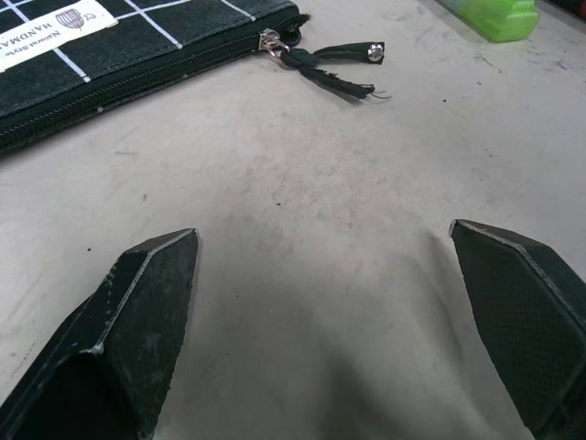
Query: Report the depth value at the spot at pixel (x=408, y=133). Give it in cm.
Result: Approximately 14.3 cm.
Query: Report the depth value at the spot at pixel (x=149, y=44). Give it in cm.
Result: Approximately 14.6 cm.
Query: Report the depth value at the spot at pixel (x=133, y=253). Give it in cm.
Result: Approximately 7.6 cm.
